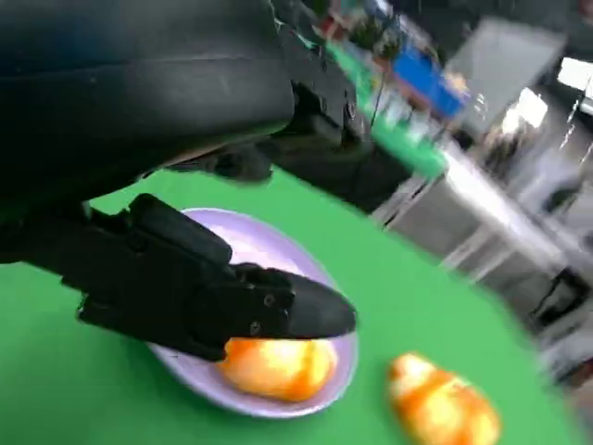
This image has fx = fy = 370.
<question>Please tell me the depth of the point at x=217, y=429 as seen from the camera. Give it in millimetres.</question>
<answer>230 millimetres</answer>
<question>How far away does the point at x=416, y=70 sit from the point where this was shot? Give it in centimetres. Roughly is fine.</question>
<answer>119 centimetres</answer>
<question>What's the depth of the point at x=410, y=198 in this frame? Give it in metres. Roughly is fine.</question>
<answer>1.17 metres</answer>
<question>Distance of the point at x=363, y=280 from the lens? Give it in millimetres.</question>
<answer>469 millimetres</answer>
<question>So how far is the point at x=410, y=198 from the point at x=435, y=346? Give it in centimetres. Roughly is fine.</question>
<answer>77 centimetres</answer>
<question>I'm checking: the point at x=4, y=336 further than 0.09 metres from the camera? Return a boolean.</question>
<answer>true</answer>
